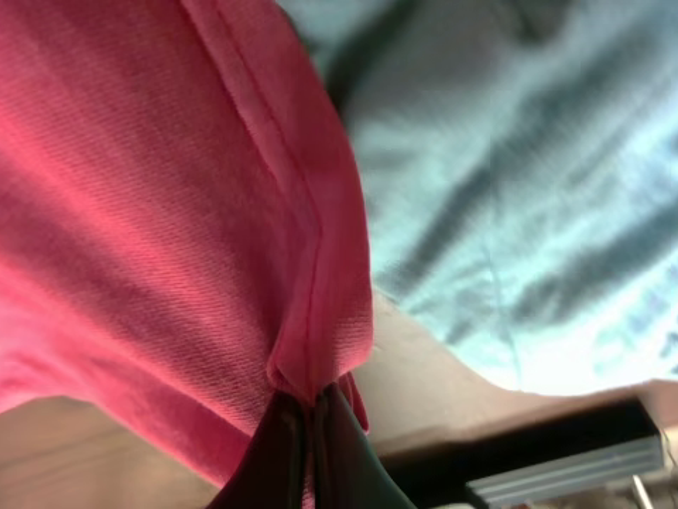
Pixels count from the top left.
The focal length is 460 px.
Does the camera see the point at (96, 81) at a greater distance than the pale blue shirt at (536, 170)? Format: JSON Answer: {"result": false}
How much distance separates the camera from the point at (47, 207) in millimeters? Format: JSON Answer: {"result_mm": 120}
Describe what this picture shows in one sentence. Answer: A dark gripper pinches the edge of a pinkish-red fabric item, with a pale blue fabric item lying beside it on a light brown surface.
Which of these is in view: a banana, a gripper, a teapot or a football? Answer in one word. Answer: Gripper
